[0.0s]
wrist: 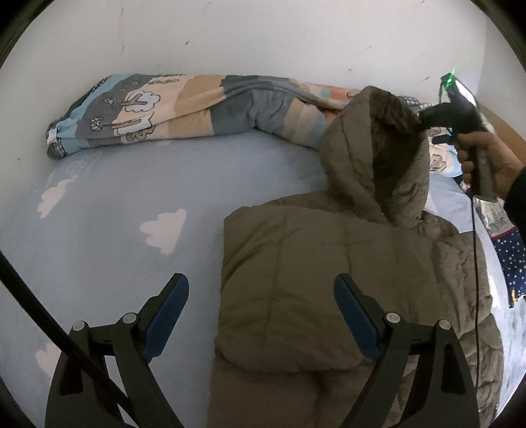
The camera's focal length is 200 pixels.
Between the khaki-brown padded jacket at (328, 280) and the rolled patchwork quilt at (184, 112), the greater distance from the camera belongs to the rolled patchwork quilt.
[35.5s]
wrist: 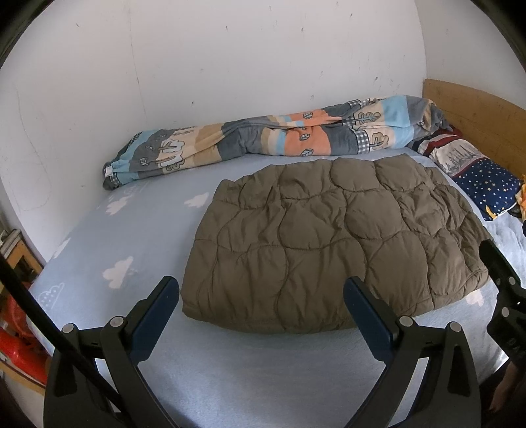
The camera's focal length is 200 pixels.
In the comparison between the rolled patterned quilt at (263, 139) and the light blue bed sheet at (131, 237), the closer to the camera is the light blue bed sheet.
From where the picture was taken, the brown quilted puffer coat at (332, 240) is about 24.0cm away.
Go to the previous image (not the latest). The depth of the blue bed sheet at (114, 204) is 29.6cm.
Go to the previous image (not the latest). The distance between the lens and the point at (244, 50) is 62.2cm.
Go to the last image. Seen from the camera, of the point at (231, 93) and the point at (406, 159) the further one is the point at (231, 93).
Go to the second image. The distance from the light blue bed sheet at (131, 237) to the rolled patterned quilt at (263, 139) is 56.7cm.
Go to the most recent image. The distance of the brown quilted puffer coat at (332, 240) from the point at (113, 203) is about 80.4cm.
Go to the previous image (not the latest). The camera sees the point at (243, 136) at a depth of 47.6cm.
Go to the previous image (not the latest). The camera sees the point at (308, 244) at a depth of 19.3cm.
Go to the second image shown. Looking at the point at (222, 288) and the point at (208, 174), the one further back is the point at (208, 174).
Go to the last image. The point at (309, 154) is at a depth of 69.9cm.
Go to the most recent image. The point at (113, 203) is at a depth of 65.3cm.
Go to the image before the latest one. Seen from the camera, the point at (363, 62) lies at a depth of 60.2cm.
